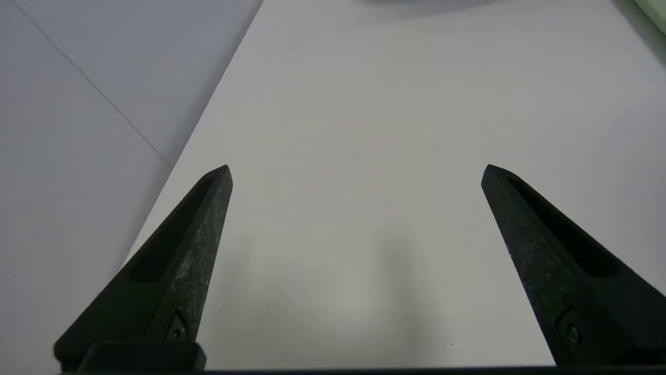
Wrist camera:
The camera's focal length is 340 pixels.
**Give the depth of pixel (54, 45) relative to the camera. Report lengths in centimeters.**
about 24.3 cm

**How much distance separates the camera from pixel (571, 73) (centimeters)?**
about 26.6 cm

**Checking: how far is pixel (436, 184) from my camera right now (centimeters)?**
about 23.8 cm

**Please compare pixel (200, 330) and pixel (263, 151) and say which is nearer to the camera.**
pixel (200, 330)

